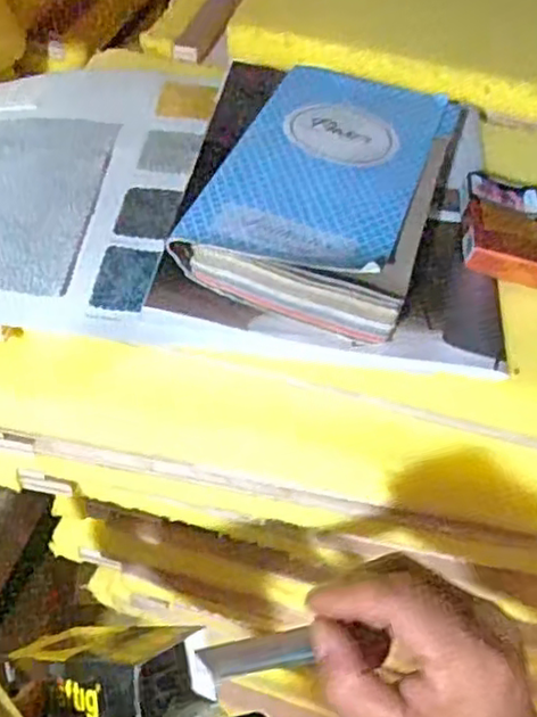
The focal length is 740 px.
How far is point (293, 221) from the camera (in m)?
0.461
